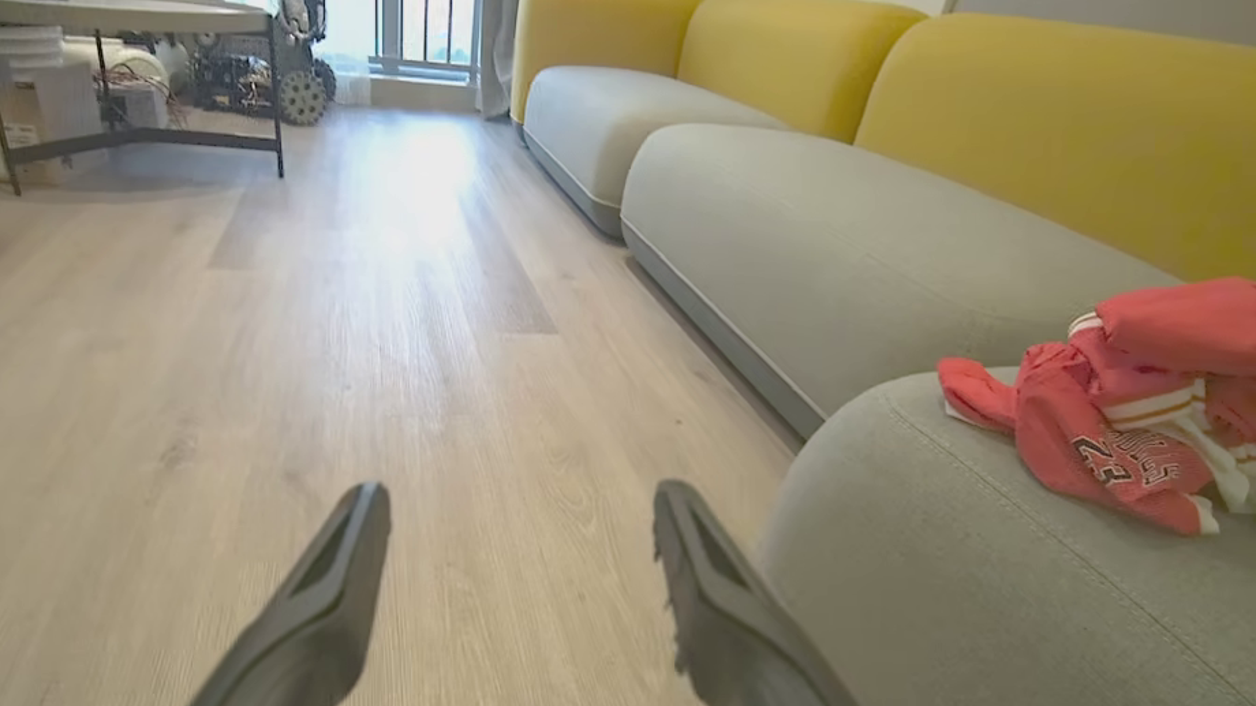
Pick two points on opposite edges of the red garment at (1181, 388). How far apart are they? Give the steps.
Physical size ~ 14.7 cm
Opposite edges: (1172, 289), (1195, 532)
Size in pixels = sqrt((1195 - 1172)**2 + (532 - 289)**2) = 244 px
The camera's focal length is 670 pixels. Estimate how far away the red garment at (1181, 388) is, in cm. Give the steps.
Distance from the camera = focal length * physical size / size in pixels = 670 * 14.7 / 244 = 40.4 cm
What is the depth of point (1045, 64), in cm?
121.7
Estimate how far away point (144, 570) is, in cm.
74.9
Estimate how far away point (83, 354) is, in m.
1.117
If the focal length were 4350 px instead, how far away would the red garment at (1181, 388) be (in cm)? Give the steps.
Distance from the camera = focal length * physical size / size in pixels = 4350 * 14.7 / 244 = 262.1 cm
